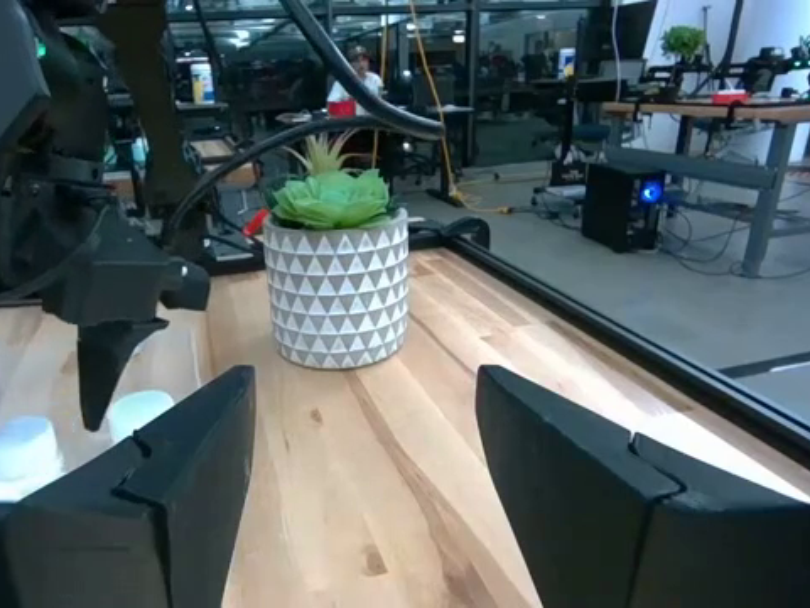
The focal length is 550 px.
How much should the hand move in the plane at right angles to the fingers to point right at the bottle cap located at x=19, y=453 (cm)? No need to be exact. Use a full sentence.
The sideways and vertical offset from the gripper's axis to the bottle cap located at x=19, y=453 is 16 cm left and 11 cm down.
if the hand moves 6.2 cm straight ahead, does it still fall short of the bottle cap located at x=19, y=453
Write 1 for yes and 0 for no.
1
